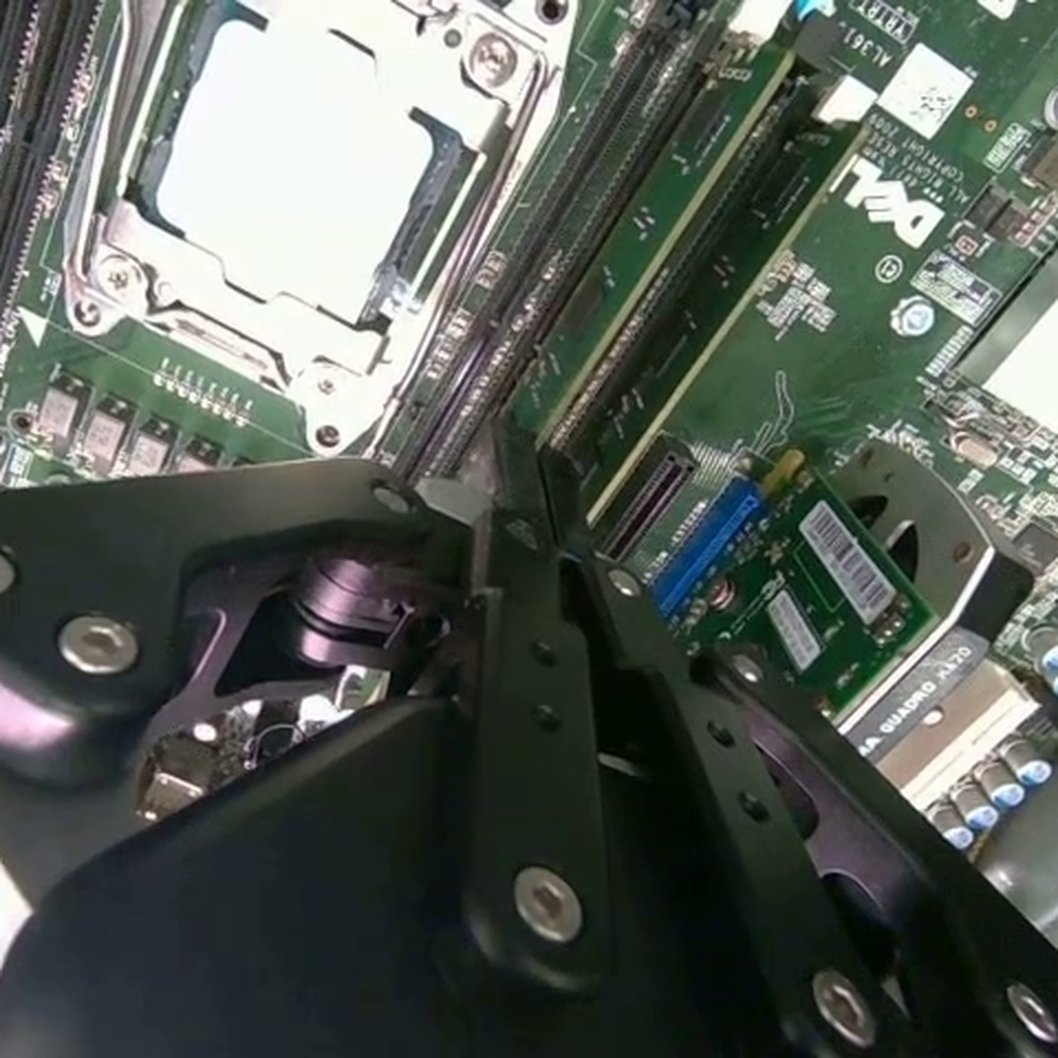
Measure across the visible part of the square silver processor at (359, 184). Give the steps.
Actual size ≈ 6.7 cm
Endpoints: (154, 79), (482, 247)
Size in the image = √((482 − 154)² + (247 − 79)²) = 369 px
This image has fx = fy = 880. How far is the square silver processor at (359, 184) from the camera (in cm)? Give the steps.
Distance = focal length × actual size ÷ size in the image = 880 × 6.7 ÷ 369 = 16.0 cm
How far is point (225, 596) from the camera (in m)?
0.095
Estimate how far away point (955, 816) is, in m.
0.231
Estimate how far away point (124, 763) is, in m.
0.071
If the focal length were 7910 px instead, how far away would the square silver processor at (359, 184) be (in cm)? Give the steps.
Distance = focal length × actual size ÷ size in the image = 7910 × 6.7 ÷ 369 = 143.6 cm
